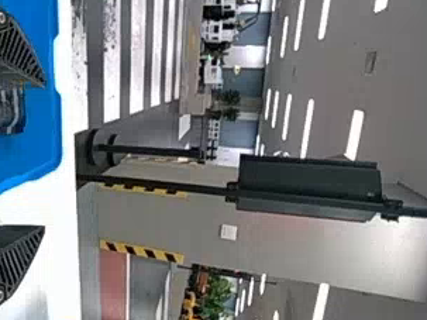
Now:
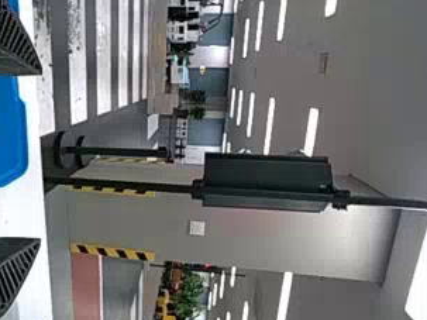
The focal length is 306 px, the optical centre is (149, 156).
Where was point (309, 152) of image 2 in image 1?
[352, 157]
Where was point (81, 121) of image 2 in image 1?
[113, 120]
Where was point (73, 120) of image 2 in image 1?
[106, 118]
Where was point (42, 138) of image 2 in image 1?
[76, 136]
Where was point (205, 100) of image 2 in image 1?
[238, 101]
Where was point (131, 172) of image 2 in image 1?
[163, 172]
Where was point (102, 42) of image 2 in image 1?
[136, 41]
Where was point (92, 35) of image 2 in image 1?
[127, 34]
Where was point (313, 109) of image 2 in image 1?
[358, 111]
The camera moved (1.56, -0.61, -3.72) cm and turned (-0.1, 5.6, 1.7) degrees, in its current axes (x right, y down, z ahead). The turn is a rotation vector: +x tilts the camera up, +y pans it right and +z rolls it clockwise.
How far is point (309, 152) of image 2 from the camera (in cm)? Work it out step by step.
In image 1: (352, 157)
Lens distortion: small
Without the rotation = (352, 157) rotated by (0.1, -5.6, -1.7) degrees = (311, 151)
Parallax in x = 311 - 309 = 2 px, too small to triangulate
Depth: about 425.2 cm
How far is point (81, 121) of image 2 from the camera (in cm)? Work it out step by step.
In image 1: (113, 120)
Lens distortion: small
Without the rotation = (113, 120) rotated by (0.1, -5.6, -1.7) degrees = (81, 120)
Parallax in y = 120 - 121 = -1 px, too small to triangulate
Depth: about 300.9 cm
